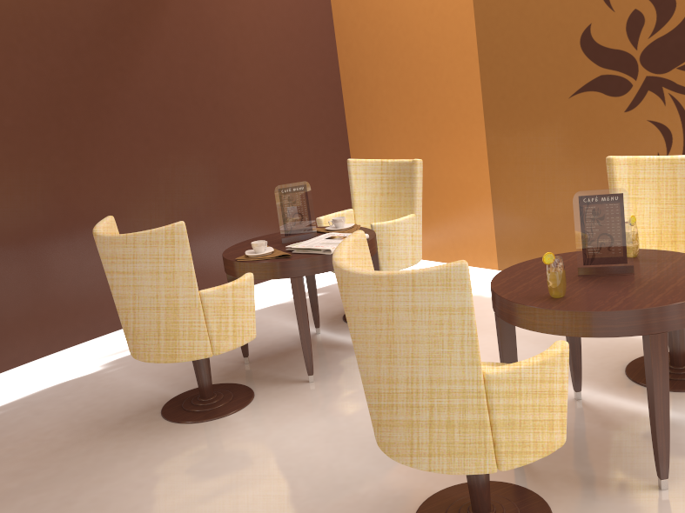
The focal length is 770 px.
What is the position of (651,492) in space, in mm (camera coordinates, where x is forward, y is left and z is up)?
(2697, -1081, -826)

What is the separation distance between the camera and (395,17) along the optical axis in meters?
5.66

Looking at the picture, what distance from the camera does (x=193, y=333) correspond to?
3615 millimetres

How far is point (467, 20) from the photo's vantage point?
5.13m

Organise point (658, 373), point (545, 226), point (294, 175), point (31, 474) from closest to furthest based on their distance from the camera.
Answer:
point (658, 373), point (31, 474), point (545, 226), point (294, 175)

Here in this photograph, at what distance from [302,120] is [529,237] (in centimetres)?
208

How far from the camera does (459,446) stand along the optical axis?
7.46 feet

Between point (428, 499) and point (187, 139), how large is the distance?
11.4 feet

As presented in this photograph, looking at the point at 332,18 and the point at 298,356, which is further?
the point at 332,18

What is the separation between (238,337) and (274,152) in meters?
2.55

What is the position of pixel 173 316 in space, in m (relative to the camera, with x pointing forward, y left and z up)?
(3.58, 0.77, -0.28)

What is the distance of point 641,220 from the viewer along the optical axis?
380 centimetres

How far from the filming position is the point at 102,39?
5012mm

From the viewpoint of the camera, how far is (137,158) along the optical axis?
5.25 metres

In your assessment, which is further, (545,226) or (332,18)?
(332,18)

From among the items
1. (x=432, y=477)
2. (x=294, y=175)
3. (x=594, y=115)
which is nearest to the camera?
(x=432, y=477)

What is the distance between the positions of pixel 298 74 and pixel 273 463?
361 cm

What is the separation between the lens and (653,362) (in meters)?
2.58

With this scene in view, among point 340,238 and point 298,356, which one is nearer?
point 340,238

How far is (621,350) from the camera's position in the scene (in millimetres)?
3979

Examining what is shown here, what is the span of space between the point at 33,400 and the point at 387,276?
3035mm

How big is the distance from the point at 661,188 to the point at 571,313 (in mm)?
1499

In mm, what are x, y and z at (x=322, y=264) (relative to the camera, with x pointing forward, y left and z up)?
(3994, 102, -42)
